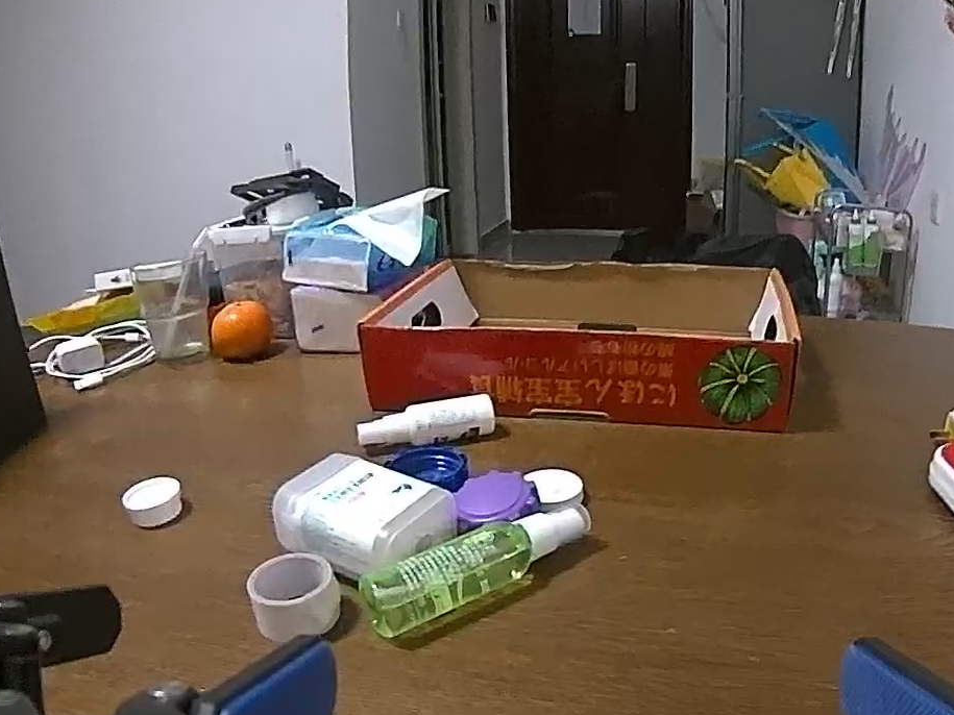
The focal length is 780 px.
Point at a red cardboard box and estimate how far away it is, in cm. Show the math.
Location: (690, 345)
Edge pixels: (359, 328), (798, 352)
Apparent span = sqrt((798 - 359)^2 + (352 - 328)^2) = 440 px
Physical span ≈ 32.8 cm
Depth = focal length * physical span / apparent span = 780 * 32.8 / 440 = 58.1 cm
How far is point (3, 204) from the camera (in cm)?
300.2
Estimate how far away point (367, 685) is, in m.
0.336
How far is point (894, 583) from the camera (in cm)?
39.8
